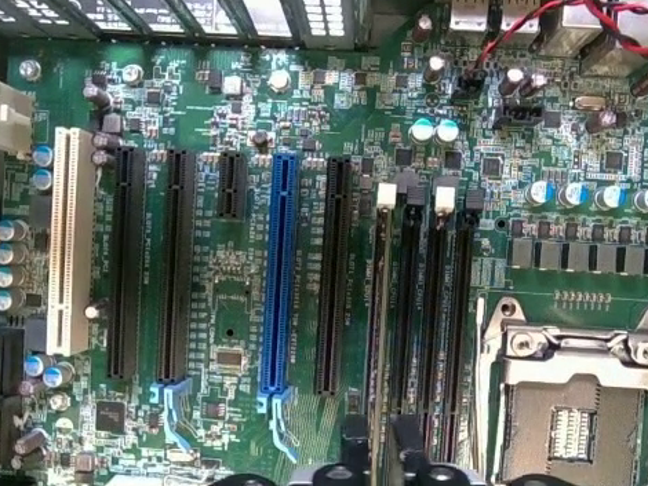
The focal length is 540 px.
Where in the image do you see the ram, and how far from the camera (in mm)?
(379, 382), 204 mm

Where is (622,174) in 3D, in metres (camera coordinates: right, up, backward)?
(0.113, 0.026, -0.204)

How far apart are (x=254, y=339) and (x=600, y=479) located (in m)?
0.144

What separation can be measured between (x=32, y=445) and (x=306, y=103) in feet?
0.567

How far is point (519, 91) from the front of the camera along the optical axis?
206 mm

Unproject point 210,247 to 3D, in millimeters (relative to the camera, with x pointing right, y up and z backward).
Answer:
(-45, -2, -215)

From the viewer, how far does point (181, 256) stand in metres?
0.211

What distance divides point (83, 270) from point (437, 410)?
0.147 meters

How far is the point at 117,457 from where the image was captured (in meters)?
0.215

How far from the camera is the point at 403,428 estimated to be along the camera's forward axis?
0.451 feet

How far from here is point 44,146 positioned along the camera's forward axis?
0.695 ft

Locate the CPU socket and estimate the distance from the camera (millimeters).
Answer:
(575, 423), 201 millimeters

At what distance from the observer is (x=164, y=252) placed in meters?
0.212

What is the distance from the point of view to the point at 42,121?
220mm

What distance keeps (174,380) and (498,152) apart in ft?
0.498

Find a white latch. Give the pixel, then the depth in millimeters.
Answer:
(385, 194), 191 millimeters

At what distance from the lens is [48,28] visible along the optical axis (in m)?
0.212
